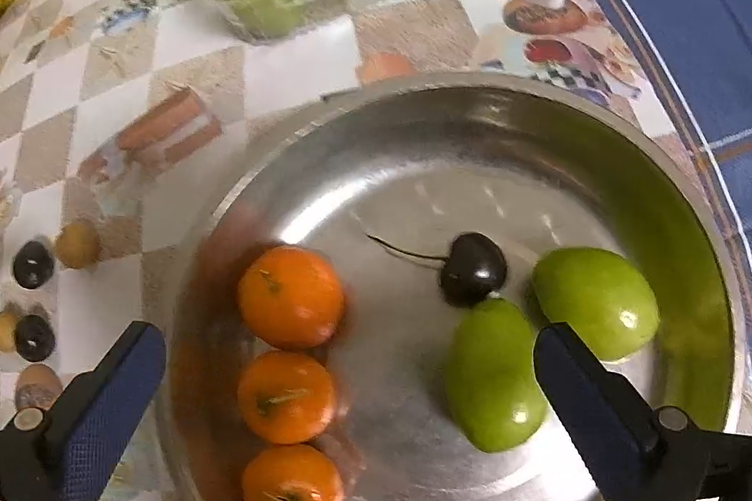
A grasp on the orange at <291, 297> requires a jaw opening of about 41 mm.
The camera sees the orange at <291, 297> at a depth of 155 mm.
